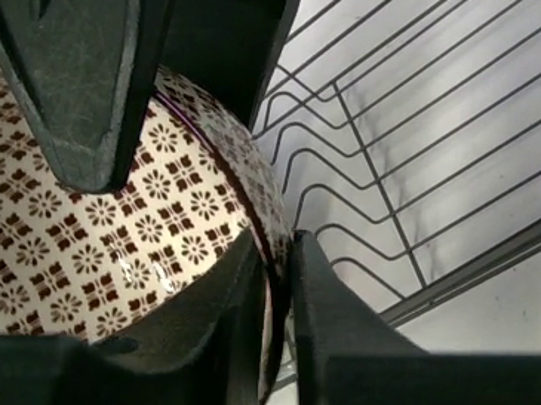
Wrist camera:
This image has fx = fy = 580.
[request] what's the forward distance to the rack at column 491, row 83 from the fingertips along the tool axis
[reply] about 23.4 centimeters
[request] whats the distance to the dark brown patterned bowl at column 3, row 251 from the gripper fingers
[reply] about 8.8 centimeters
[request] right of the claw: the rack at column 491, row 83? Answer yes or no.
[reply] yes
